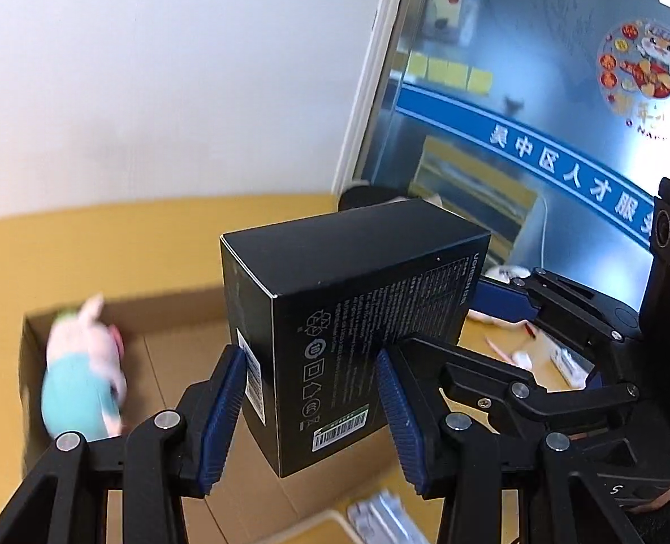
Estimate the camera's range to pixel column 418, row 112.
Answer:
Approximately 99.2 cm.
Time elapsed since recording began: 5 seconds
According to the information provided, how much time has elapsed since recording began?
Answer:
A total of 5 seconds has elapsed since recording began.
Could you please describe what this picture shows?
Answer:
A black robotic gripper with blue pads holds a dark printed box above an open cardboard box containing a plush toy, with a yellow surface and a glass panel bearing a blue banner behind it.
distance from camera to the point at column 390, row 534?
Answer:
Approximately 30.1 cm.
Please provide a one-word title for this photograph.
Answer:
Grasping
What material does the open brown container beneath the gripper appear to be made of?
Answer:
Brown cardboard
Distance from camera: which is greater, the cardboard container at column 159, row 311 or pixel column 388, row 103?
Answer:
Pixel column 388, row 103 sits farther back.
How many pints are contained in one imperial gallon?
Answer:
Eight pints
